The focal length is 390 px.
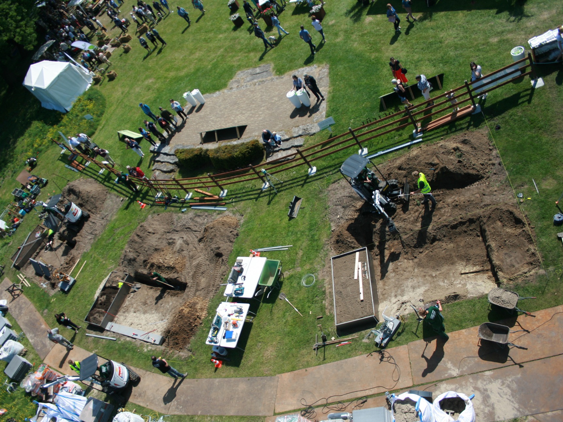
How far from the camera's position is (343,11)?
23387 millimetres

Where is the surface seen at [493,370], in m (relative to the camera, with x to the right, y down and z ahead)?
(5.84, 4.39, 10.76)

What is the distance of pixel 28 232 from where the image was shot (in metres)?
25.2

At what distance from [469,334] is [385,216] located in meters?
4.67

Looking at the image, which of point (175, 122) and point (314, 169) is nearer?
point (314, 169)

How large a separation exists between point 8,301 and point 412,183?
23363 millimetres

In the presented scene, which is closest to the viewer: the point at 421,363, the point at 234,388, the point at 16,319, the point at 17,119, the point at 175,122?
the point at 421,363

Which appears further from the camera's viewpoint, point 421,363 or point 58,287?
point 58,287

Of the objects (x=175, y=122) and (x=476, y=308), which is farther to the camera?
(x=175, y=122)

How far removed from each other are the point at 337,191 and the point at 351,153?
2.06 m

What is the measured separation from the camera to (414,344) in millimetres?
12214

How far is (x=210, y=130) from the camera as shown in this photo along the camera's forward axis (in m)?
23.3

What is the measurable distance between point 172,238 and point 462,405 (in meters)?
14.8

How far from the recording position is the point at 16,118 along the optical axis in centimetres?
3300

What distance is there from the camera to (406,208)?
573 inches

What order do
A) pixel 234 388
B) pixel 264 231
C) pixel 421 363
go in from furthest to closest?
1. pixel 264 231
2. pixel 234 388
3. pixel 421 363

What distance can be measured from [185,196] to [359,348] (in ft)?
42.6

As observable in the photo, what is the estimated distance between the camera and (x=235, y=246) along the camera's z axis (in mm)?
17907

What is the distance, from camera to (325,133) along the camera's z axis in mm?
19035

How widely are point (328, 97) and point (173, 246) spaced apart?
1108 centimetres

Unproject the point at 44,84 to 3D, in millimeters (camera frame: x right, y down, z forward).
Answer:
(-18015, -9596, 29178)

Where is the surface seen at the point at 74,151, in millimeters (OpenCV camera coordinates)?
(-14308, -4126, 26517)

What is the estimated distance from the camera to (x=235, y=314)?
49.5ft
